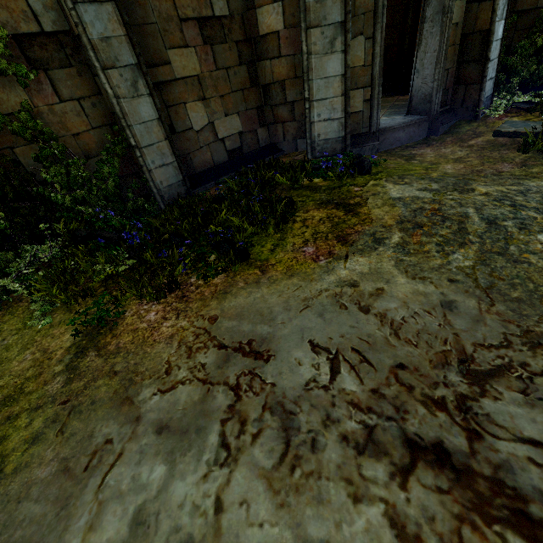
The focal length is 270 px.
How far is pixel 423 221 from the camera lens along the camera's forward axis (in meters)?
3.76

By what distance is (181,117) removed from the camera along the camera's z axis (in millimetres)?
5633

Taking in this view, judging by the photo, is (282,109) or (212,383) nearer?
(212,383)

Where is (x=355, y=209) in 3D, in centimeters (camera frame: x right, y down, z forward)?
(132, -97, 429)

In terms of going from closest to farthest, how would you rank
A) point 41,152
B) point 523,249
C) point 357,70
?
point 523,249 → point 41,152 → point 357,70

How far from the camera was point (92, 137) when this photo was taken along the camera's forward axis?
4785 mm

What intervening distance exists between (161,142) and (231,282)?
348 cm

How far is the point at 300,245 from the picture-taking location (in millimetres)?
3744

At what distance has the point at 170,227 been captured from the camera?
434 centimetres

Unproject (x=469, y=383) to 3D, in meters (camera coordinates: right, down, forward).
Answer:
(1.48, 0.83, 2.02)

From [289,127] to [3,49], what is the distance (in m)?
5.28

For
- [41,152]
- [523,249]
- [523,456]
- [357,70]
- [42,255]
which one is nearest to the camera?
[523,456]

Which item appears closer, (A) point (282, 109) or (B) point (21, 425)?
(B) point (21, 425)

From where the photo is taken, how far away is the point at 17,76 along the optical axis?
3992mm

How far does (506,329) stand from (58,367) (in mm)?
4160

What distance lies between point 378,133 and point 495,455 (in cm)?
715

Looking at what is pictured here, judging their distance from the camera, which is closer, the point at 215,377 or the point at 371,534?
the point at 371,534

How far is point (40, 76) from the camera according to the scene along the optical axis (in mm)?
4145

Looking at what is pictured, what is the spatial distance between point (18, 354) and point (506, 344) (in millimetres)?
4742

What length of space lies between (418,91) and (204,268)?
7650 mm

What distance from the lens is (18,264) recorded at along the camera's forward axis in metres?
3.89

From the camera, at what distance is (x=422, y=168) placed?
215 inches

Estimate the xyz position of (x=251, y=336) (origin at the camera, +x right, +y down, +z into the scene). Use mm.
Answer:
(-195, 635, 2658)
